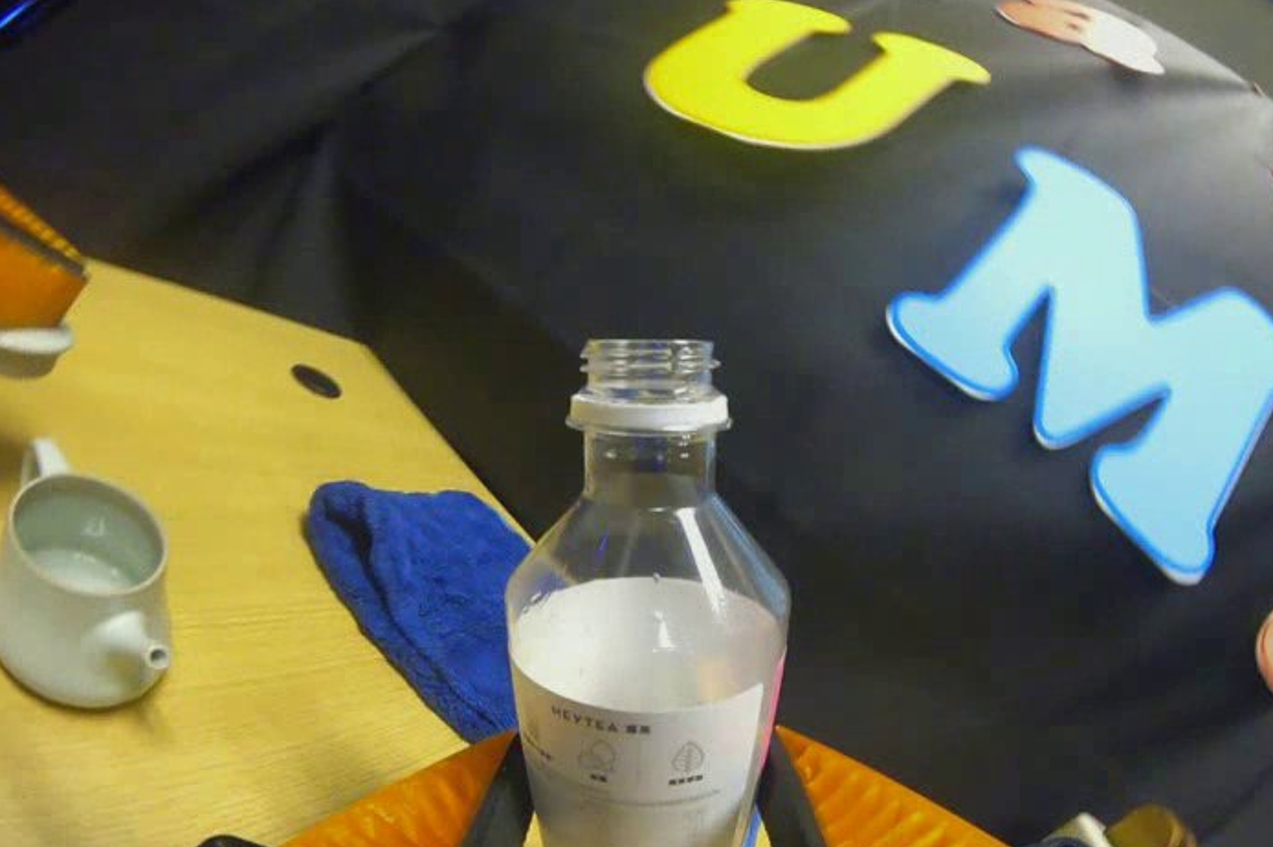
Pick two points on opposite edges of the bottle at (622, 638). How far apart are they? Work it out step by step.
Real size: about 5.3 cm
Endpoints: (510, 638), (785, 638)
Apparent size = 785 - 510 = 275 px
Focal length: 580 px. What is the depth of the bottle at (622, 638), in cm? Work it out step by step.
Distance from the camera = focal length * real size / apparent size = 580 * 5.3 / 275 = 11.2 cm
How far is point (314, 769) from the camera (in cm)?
19.4
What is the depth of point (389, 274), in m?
0.707
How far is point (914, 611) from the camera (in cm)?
43.2
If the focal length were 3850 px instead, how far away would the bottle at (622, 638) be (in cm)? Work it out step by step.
Distance from the camera = focal length * real size / apparent size = 3850 * 5.3 / 275 = 74.2 cm
